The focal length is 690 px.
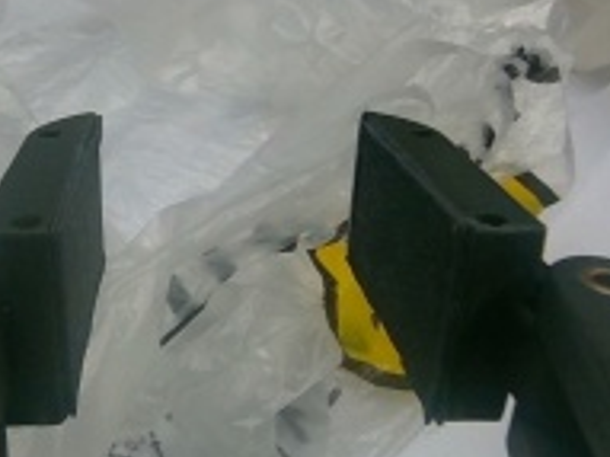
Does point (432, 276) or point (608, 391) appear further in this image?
point (432, 276)

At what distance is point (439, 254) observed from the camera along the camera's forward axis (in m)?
0.083

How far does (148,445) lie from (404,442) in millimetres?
82

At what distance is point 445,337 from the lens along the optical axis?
0.083m

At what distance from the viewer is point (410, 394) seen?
24.4 cm

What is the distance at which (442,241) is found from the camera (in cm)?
8.3

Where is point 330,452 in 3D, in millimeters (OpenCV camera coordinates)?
(7, 69, 222)

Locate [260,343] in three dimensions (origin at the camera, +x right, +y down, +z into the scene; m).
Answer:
(-0.014, 0.033, 0.205)

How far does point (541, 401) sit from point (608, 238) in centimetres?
27.5

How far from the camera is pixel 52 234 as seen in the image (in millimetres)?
75

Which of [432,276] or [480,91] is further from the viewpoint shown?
[480,91]

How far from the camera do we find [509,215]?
82 mm

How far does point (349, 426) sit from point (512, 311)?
0.157 metres

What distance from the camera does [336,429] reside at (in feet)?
0.745

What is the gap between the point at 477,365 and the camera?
85 mm

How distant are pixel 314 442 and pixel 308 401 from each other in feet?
0.044

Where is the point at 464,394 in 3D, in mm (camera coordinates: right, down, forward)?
(18, 19, 86)

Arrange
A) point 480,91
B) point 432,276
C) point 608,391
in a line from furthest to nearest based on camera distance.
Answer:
point 480,91 → point 432,276 → point 608,391

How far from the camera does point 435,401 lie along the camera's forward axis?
87 millimetres

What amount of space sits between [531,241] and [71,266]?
0.052 meters

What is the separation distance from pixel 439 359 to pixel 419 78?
145 mm

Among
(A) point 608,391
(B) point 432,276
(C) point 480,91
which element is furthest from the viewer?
(C) point 480,91
